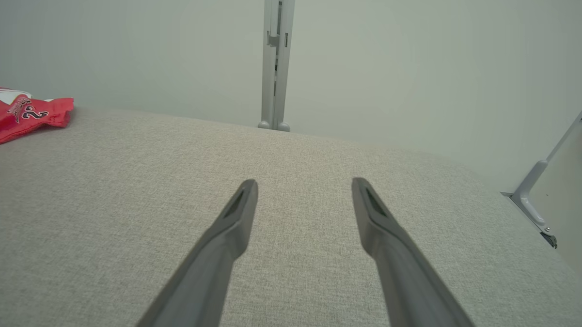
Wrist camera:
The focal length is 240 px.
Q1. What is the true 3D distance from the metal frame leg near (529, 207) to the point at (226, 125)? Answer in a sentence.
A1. The distance of the metal frame leg near (529, 207) from the point at (226, 125) is about 43.5in.

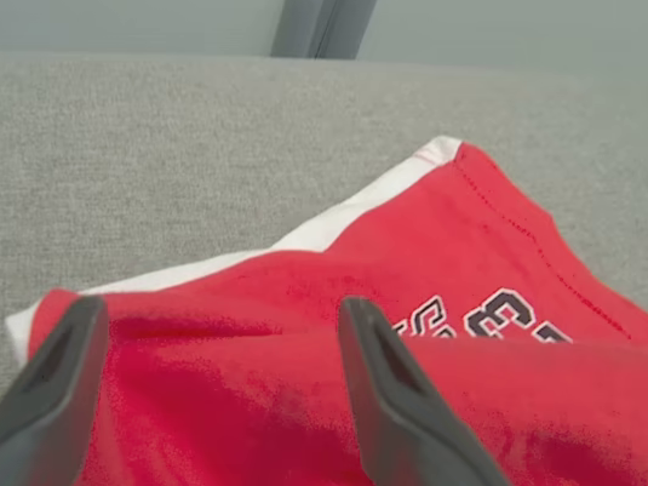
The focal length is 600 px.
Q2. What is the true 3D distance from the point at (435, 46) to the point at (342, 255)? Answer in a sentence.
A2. The distance of the point at (435, 46) from the point at (342, 255) is about 23.2in.

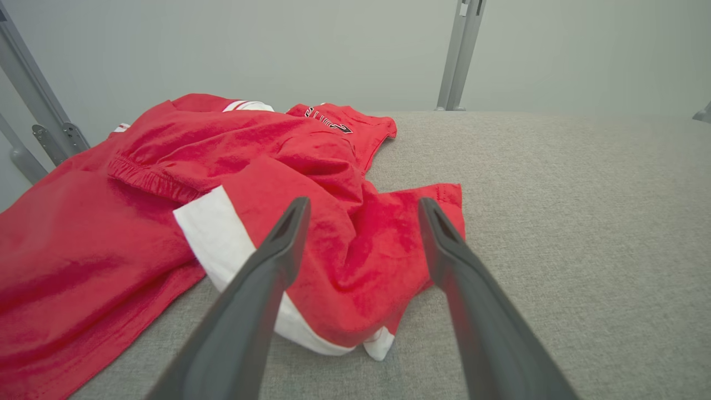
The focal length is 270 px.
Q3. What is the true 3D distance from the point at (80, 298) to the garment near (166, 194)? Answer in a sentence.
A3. The distance of the point at (80, 298) from the garment near (166, 194) is about 3.2in.

